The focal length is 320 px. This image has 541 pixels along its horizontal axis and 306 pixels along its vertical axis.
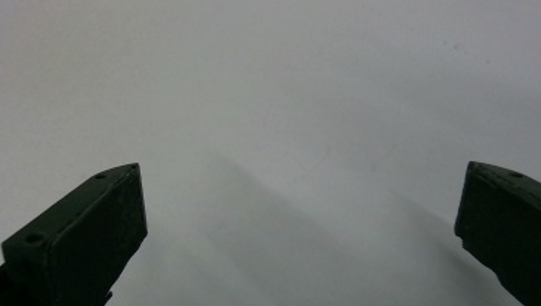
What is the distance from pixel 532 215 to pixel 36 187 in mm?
174

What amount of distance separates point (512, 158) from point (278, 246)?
91 mm

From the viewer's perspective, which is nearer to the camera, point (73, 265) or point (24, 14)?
point (73, 265)

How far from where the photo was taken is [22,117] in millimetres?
164

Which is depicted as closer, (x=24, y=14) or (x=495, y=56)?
(x=495, y=56)

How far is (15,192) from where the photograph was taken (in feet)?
0.461

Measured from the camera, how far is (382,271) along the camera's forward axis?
10.4 centimetres

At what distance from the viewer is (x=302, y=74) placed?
15.1cm

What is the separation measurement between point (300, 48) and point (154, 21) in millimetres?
92

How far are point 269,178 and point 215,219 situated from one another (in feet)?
0.086

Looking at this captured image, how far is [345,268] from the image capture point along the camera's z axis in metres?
0.106

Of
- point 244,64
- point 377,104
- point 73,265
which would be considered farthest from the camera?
point 244,64

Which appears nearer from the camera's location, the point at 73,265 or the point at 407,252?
the point at 73,265

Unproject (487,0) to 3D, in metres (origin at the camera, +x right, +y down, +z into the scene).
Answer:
(0.108, -0.076, 0.158)

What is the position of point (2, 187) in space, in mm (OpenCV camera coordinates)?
(-121, 15, 143)

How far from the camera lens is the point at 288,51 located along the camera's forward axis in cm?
16.0

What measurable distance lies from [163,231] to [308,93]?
0.275 ft

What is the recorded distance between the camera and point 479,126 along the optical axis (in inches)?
4.91

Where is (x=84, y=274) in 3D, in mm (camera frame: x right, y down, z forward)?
(-37, 24, 64)

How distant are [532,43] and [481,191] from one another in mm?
109

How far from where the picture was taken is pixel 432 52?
146 mm

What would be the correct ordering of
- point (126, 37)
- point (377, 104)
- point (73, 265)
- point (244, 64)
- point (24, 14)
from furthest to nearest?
point (24, 14) → point (126, 37) → point (244, 64) → point (377, 104) → point (73, 265)

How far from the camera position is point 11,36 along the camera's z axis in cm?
20.3
